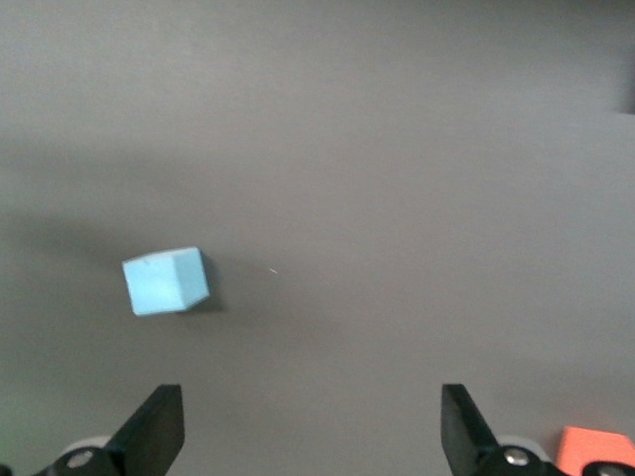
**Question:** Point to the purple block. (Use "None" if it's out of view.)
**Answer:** None

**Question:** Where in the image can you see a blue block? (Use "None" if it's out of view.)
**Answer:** (167, 280)

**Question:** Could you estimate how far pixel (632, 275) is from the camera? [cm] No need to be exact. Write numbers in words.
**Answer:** forty-four centimetres

